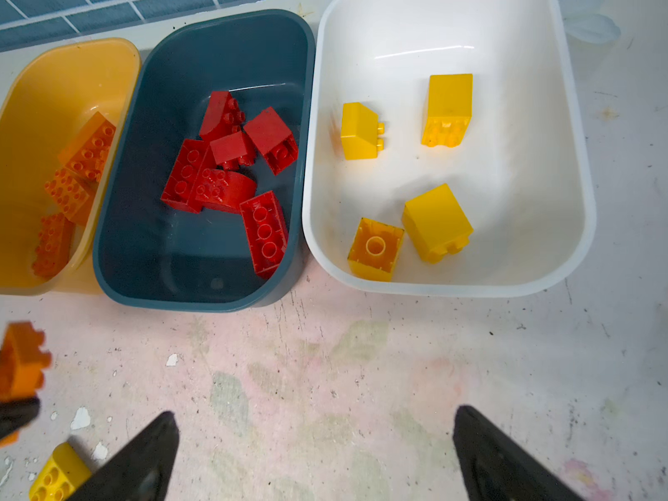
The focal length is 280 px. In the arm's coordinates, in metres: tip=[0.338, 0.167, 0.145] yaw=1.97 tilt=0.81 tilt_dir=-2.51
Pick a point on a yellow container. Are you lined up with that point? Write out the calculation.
Yellow container: at (13, 129)
Where the gripper would land if lowered straight down: (349, 385)
Gap right in the picture: about -0.338 m
Gap up in the picture: about 0.236 m
Picture right, in the arm's axes = (cos(yaw), sin(yaw)) = (cos(1.97), sin(1.97)) = (-0.389, 0.921)
Picture up, in the arm's axes = (-sin(yaw), cos(yaw)) = (-0.921, -0.389)
Move = gap right * picture right + gap up * picture up = -0.338 * (-0.389, 0.921) + 0.236 * (-0.921, -0.389) = (-0.086, -0.403) m
Target = tip + move = (0.338, 0.167) + (-0.086, -0.403) = (0.252, -0.236) m
Distance to move = sqrt((-0.086)^2 + (-0.403)^2) = 0.412 m
Lined up (within 0.02 m)? 0.412 >= 0.02, so no
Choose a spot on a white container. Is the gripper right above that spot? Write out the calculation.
White container: at (512, 173)
Where the gripper would land if lowered straight down: (349, 385)
Gap right in the picture: about 0.137 m
Gap up in the picture: about 0.148 m
Picture right, in the arm's axes = (cos(yaw), sin(yaw)) = (cos(1.97), sin(1.97)) = (-0.389, 0.921)
Picture up, in the arm's axes = (-sin(yaw), cos(yaw)) = (-0.921, -0.389)
Move = gap right * picture right + gap up * picture up = 0.137 * (-0.389, 0.921) + 0.148 * (-0.921, -0.389) = (-0.190, 0.069) m
Target = tip + move = (0.338, 0.167) + (-0.190, 0.069) = (0.148, 0.236) m
Distance to move = sqrt((-0.190)^2 + 0.069^2) = 0.202 m
Lined up (within 0.02 m)? 0.202 >= 0.02, so no
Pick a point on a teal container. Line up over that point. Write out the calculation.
Teal container: at (148, 260)
Where the gripper would land if lowered straight down: (349, 385)
Gap right in the picture: about -0.177 m
Gap up in the picture: about 0.098 m
Picture right, in the arm's axes = (cos(yaw), sin(yaw)) = (cos(1.97), sin(1.97)) = (-0.389, 0.921)
Picture up, in the arm's axes = (-sin(yaw), cos(yaw)) = (-0.921, -0.389)
Move = gap right * picture right + gap up * picture up = -0.177 * (-0.389, 0.921) + 0.098 * (-0.921, -0.389) = (-0.021, -0.201) m
Target = tip + move = (0.338, 0.167) + (-0.021, -0.201) = (0.317, -0.034) m
Distance to move = sqrt((-0.021)^2 + (-0.201)^2) = 0.202 m
Lined up already (within 0.02 m)? 0.202 >= 0.02, so no
